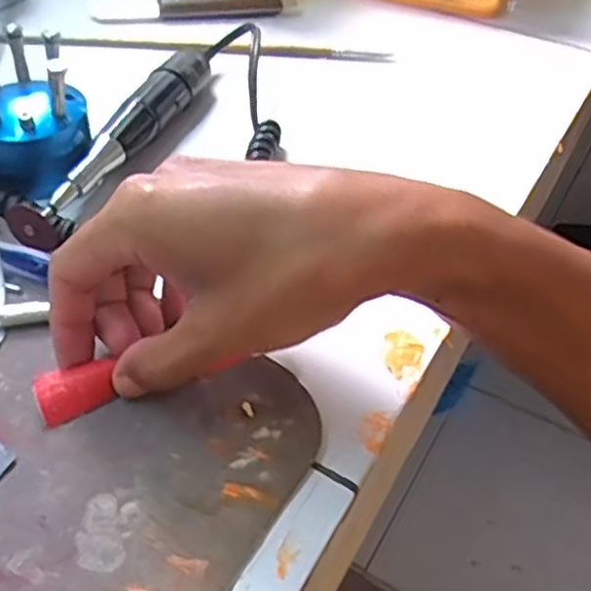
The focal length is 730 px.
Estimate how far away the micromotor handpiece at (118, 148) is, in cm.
38.6
